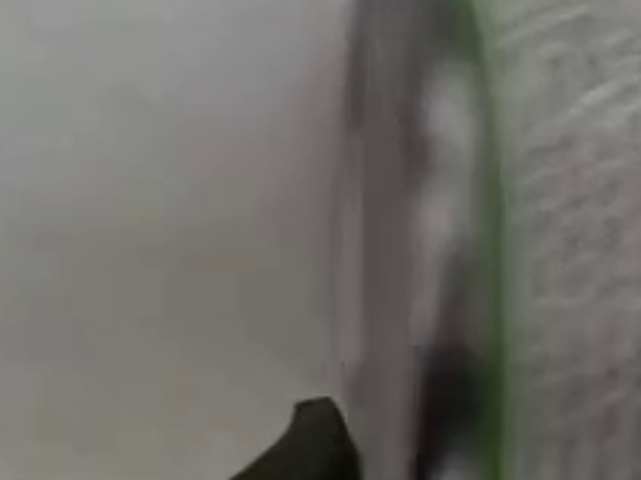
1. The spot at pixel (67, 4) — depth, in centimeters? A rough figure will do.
14 centimeters from the camera.
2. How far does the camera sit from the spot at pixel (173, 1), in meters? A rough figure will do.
About 0.14 meters.
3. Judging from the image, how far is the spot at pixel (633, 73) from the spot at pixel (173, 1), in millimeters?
I get 85 millimeters.
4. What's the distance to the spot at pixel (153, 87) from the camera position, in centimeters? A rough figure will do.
Depth: 15 centimeters.
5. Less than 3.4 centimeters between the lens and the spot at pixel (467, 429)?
No.
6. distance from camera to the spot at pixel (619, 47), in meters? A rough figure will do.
It's roughly 0.08 meters from the lens.
